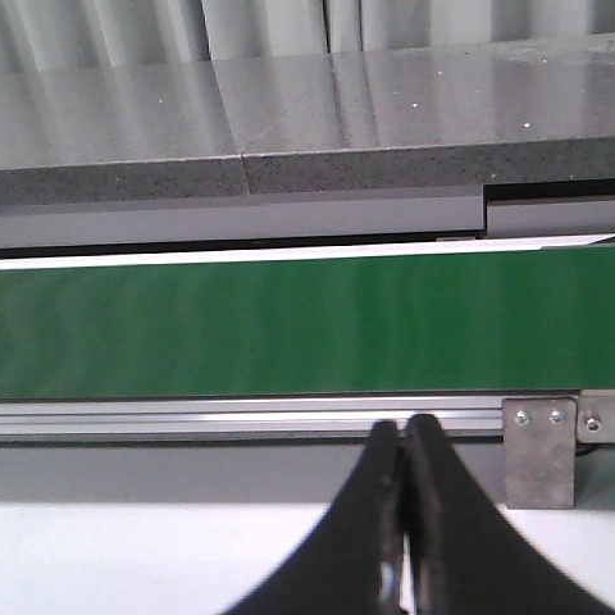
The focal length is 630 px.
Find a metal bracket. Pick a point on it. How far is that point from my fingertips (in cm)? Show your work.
Where the fingertips would meet: pixel (415, 465), depth ≈ 11.7 cm
Metal bracket: pixel (545, 449), depth ≈ 30.5 cm
Forward = object depth − fingertip depth = 30.5 − 11.7 = 18.8 cm
Right of the fingertips ≈ 6.7 cm
Down from the fingertips ≈ 4.4 cm
Total distance = √(forward² + right² + down²) = √(18.8² + 6.7² + 4.4²) = 20.4 cm
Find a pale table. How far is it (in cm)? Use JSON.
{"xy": [149, 557], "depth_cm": 31.9}
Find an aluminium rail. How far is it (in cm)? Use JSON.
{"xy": [251, 413], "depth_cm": 31.6}
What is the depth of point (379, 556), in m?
0.07
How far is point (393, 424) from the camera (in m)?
0.11
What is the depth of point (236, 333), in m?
0.36
